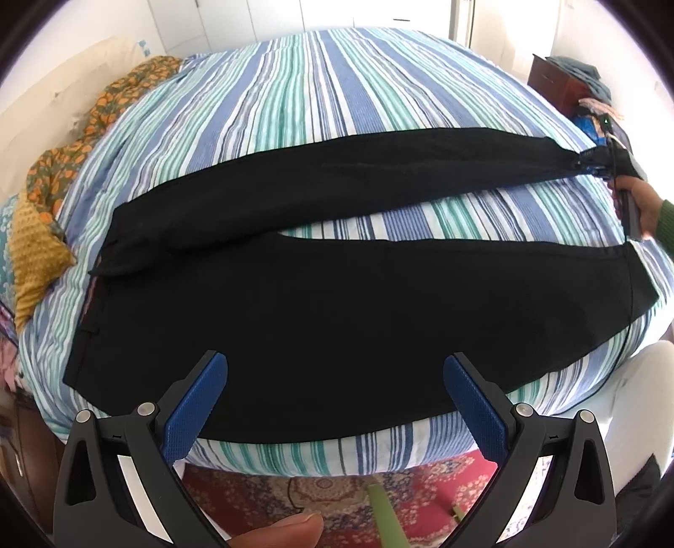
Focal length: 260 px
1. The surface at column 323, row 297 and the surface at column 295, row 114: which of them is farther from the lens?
surface at column 295, row 114
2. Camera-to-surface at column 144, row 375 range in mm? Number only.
203
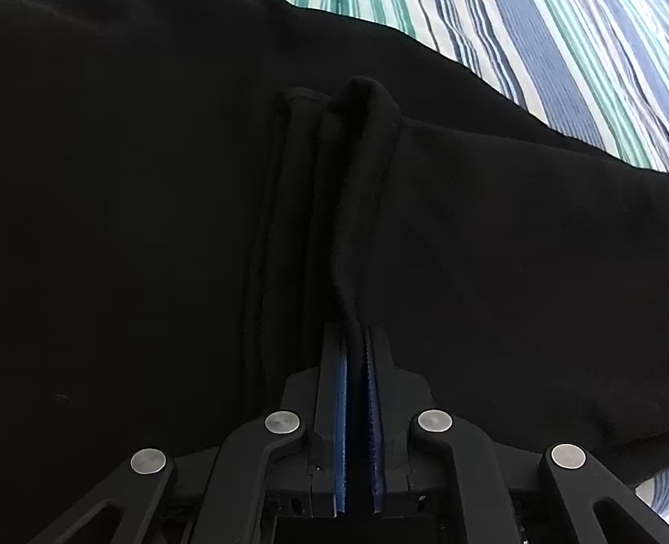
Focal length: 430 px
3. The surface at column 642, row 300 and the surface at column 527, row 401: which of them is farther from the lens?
surface at column 642, row 300
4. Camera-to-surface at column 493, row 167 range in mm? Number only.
165
